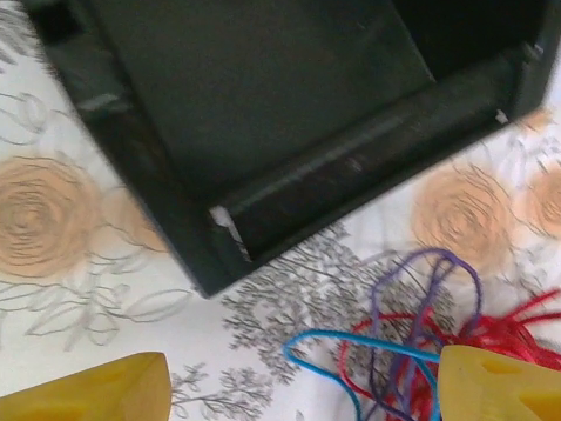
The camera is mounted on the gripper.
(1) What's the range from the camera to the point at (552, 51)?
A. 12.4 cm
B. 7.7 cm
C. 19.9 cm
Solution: A. 12.4 cm
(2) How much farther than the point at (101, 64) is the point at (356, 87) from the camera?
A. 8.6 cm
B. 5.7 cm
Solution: A. 8.6 cm
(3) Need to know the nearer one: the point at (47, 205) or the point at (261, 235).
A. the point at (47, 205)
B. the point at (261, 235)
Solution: B. the point at (261, 235)
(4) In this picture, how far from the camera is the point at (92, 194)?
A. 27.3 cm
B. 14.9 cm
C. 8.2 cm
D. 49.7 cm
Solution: B. 14.9 cm
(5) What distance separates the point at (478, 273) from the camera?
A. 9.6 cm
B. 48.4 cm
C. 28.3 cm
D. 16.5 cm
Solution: D. 16.5 cm
